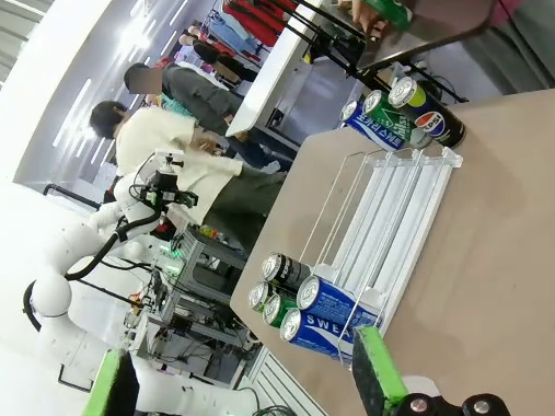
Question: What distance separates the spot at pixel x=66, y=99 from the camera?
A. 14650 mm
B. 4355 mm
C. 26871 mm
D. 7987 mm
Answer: B.

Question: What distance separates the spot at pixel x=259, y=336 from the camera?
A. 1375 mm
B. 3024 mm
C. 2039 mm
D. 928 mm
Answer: D.

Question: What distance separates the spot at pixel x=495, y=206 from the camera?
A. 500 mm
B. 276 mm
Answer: A.

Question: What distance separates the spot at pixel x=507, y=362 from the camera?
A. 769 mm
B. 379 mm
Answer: B.

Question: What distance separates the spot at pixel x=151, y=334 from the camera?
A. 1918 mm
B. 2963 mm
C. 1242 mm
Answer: B.

